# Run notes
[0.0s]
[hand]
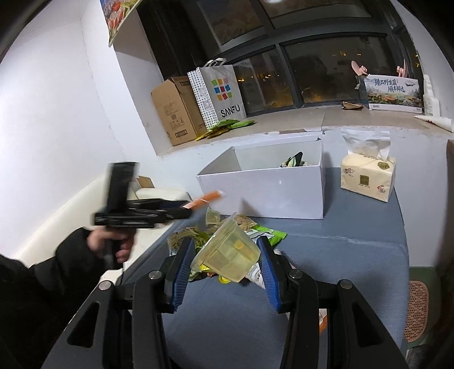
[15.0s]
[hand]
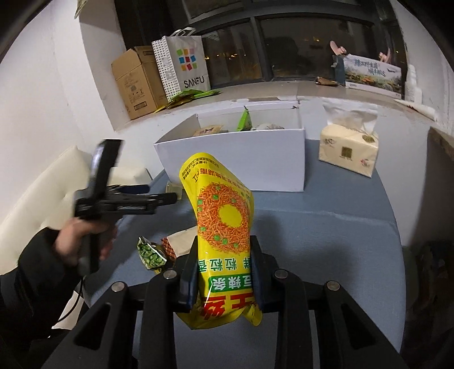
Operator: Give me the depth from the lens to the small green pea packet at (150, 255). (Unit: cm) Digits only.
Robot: 22.1
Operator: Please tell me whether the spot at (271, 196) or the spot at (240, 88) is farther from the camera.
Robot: spot at (240, 88)
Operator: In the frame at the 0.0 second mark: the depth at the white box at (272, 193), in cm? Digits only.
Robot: 33.4
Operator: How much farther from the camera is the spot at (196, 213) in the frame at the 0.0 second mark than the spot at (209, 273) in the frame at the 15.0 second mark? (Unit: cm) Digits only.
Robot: 41.7
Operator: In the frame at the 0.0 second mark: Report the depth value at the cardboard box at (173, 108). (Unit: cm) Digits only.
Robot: 86.9
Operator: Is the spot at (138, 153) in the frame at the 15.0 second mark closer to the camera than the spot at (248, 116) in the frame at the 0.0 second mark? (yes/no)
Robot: yes
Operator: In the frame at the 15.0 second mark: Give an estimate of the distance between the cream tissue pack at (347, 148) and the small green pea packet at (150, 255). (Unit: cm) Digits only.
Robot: 39.8
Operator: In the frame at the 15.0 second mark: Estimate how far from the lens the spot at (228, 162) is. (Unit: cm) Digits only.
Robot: 29.8
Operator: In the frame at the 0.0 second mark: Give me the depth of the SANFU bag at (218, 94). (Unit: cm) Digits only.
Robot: 88.5
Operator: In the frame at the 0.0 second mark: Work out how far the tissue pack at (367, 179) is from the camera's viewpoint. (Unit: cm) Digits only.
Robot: 27.7
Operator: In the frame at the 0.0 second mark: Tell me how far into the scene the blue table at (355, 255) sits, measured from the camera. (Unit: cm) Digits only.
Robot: 21.1
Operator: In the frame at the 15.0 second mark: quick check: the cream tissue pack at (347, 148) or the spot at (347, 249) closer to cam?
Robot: spot at (347, 249)
